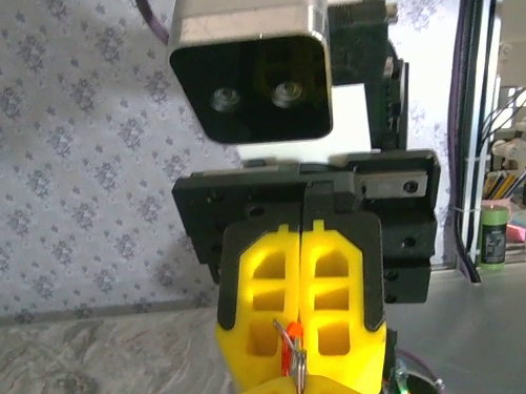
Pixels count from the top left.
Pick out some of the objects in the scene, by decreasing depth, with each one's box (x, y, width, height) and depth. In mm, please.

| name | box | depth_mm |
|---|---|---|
| green cylindrical container | [479, 205, 30, 65] | 706 |
| small red object | [281, 322, 22, 54] | 116 |

